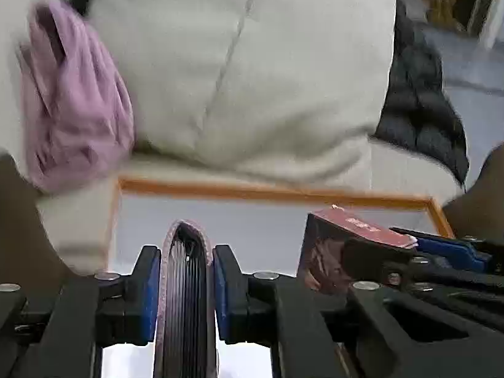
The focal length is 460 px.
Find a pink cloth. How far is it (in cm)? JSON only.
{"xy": [75, 99], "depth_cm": 48.6}
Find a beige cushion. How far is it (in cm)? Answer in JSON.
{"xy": [246, 32], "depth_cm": 56.8}
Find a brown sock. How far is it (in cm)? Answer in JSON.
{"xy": [24, 257], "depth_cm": 39.4}
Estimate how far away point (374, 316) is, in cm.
8.0
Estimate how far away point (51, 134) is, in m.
0.52
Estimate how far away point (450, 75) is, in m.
2.02
